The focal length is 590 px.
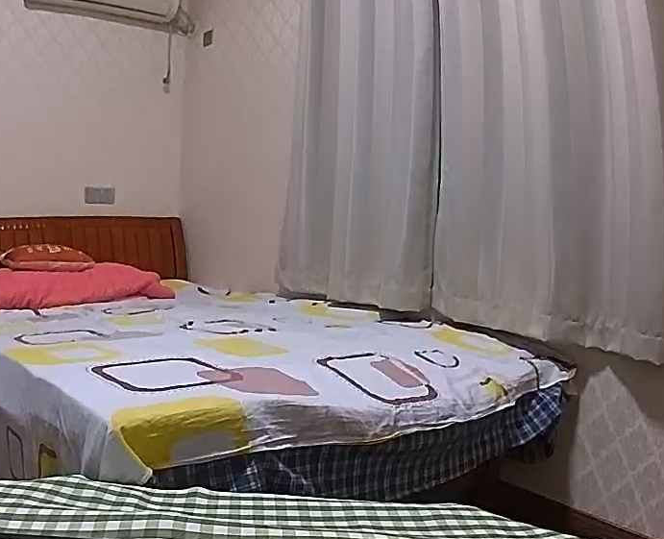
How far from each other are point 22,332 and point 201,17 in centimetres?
235.6

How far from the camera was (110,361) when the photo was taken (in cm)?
106.4

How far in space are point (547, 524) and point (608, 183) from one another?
106.8 cm

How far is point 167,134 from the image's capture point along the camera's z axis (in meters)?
3.204

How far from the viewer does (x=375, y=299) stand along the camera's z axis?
2.170 metres

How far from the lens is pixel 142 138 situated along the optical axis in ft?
10.147

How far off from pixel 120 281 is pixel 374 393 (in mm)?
1595

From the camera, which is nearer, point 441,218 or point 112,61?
point 441,218

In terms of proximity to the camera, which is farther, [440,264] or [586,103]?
[440,264]

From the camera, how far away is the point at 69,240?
8.947 ft

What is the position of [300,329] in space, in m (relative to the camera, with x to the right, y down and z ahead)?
(-0.092, 0.172, 1.693)

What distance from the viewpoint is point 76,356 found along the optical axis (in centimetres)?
111.7

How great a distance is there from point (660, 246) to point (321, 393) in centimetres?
108.1

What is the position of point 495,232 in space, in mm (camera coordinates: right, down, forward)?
(530, -140, 1884)

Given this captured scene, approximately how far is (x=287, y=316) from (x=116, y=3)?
6.663 feet

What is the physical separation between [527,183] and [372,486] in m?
1.113

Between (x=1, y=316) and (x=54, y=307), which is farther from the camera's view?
(x=54, y=307)

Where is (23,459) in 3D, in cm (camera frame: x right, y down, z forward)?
(-57.0, 33.2, 94.3)

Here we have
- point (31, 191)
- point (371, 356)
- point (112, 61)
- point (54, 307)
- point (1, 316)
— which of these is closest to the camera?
point (371, 356)

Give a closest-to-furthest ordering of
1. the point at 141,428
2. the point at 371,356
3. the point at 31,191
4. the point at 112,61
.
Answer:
the point at 141,428
the point at 371,356
the point at 31,191
the point at 112,61

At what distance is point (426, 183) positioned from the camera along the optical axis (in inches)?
81.74

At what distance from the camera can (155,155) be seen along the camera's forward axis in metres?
3.154

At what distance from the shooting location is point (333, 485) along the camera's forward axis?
1010 mm
